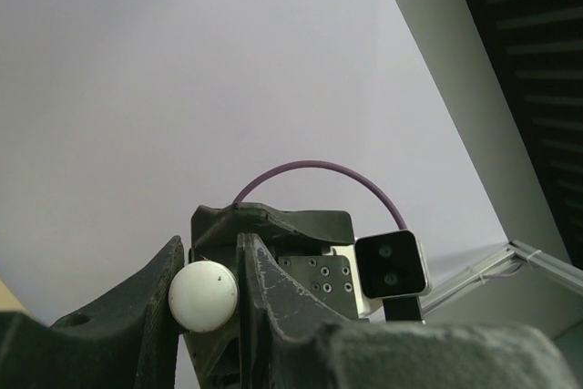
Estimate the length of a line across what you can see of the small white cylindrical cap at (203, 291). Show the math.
True size ~ 2.0 cm
Edge pixels: (203, 261), (203, 332)
Size in pixels = 332 - 261 = 71 px
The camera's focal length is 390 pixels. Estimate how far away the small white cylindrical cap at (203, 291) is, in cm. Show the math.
Distance = focal length * true size / size in pixels = 390 * 2.0 / 71 = 11.0 cm
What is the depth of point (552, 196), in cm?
256.4
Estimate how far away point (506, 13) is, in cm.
207.1
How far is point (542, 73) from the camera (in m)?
2.099
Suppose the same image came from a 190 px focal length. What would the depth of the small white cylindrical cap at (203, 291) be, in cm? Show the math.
Distance = focal length * true size / size in pixels = 190 * 2.0 / 71 = 5.4 cm
